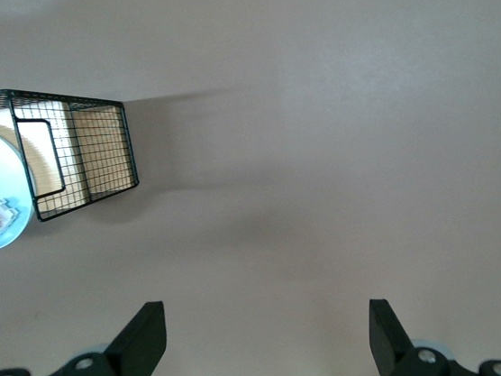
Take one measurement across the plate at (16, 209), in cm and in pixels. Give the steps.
Real size: about 12.7 cm
Edge pixels: (16, 151), (16, 237)
Apparent size = 237 - 151 = 86 px
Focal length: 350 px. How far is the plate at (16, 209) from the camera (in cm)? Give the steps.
Distance = focal length * real size / apparent size = 350 * 12.7 / 86 = 51.7 cm
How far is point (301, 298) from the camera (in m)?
0.684
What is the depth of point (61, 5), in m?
0.615
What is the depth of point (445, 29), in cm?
57.7
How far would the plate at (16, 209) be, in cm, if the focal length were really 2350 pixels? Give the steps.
Distance = focal length * real size / apparent size = 2350 * 12.7 / 86 = 347.0 cm
